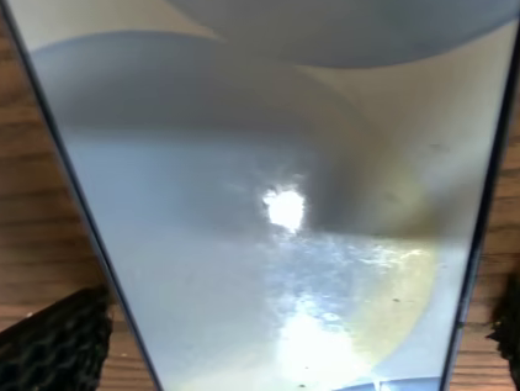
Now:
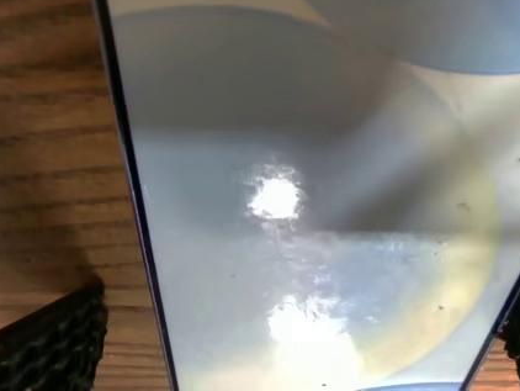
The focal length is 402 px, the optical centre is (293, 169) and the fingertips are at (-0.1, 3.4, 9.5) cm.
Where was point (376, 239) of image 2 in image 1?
[314, 235]
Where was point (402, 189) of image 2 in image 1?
[329, 184]
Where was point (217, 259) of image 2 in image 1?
[172, 262]
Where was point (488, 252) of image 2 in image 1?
[428, 241]
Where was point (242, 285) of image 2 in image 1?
[201, 287]
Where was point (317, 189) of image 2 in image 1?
[253, 188]
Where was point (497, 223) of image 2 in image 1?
[429, 213]
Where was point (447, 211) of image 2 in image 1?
[377, 203]
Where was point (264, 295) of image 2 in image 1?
[225, 296]
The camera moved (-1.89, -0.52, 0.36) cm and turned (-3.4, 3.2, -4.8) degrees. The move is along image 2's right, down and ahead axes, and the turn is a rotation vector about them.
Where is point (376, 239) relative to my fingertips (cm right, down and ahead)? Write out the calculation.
Match in image 1: (314, 235)
Lens distortion: small
With the camera's turn undone = (314, 235) rotated by (3.4, -3.2, 4.8) degrees = (287, 211)
Shift in x = 287 − 376 = -89 px
Pixels from centre = 287 − 293 = -6 px
Depth = (focal length × move right − pixels from centre × move ahead) / shift = (402 × (-1.89) − (-6) × 0.36) / (-89) = (-759.78 − (-2.16)) / (-89) = -757.62 / (-89) = 8.5 cm
Right of the camera = (x − centre x) × depth / focal length = (376 − 293) × 8.5 / 402 = 1.8 cm
Down from the camera = (y − centre y) × depth / focal length = (239 − 169) × 8.5 / 402 = 1.5 cm
From the fingertips = (right, down, depth) − fingertips = (1.8, 1.5, 8.5) − (-0.1, 3.4, 9.5) = (1.9, -1.9, -1.0) cm
Between the fingers? no
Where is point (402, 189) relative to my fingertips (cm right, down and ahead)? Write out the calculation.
Match in image 1: (329, 184)
Lens distortion: small
With the camera's turn undone = (329, 184) rotated by (3.4, -3.2, 4.8) degrees = (306, 162)
Shift in x = 306 − 402 = -96 px
Pixels from centre = 306 − 293 = 13 px
Depth = (focal length × move right − pixels from centre × move ahead) / shift = (402 × (-1.89) − 13 × 0.36) / (-96) = (-759.78 − 4.68) / (-96) = -764.46 / (-96) = 8.0 cm
Right of the camera = (x − centre x) × depth / focal length = (402 − 293) × 8.0 / 402 = 2.2 cm
Down from the camera = (y − centre y) × depth / focal length = (189 − 169) × 8.0 / 402 = 0.4 cm
From the fingertips = (right, down, depth) − fingertips = (2.2, 0.4, 8.0) − (-0.1, 3.4, 9.5) = (2.3, -3.0, -1.5) cm
Between the fingers? no
